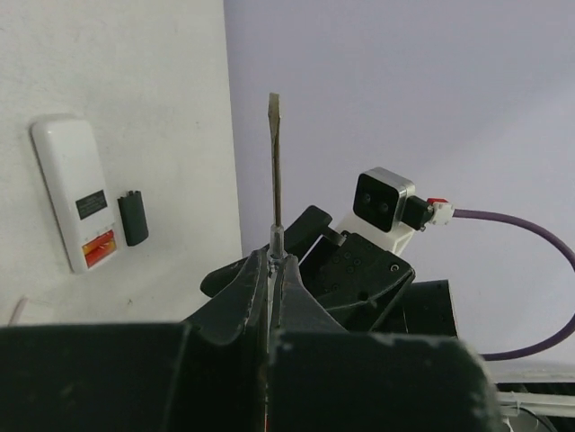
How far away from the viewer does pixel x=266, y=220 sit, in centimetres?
81.9 centimetres
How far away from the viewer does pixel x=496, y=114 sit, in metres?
0.706 metres
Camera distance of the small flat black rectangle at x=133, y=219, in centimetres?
38.8 centimetres
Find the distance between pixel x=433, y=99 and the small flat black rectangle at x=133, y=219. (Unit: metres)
0.624 metres
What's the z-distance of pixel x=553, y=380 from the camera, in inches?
32.7 inches
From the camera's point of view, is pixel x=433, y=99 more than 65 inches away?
nope
